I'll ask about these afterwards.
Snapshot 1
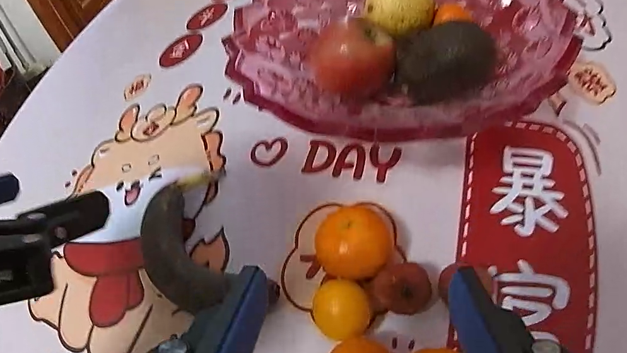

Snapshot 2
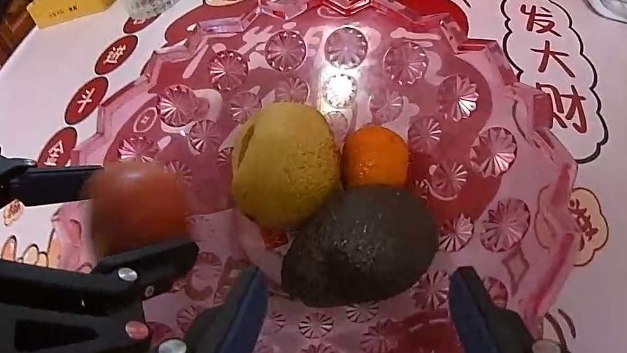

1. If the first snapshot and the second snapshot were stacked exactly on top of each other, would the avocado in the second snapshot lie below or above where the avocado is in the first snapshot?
below
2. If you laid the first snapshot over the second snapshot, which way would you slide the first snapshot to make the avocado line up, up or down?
down
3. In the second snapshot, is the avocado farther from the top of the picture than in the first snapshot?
yes
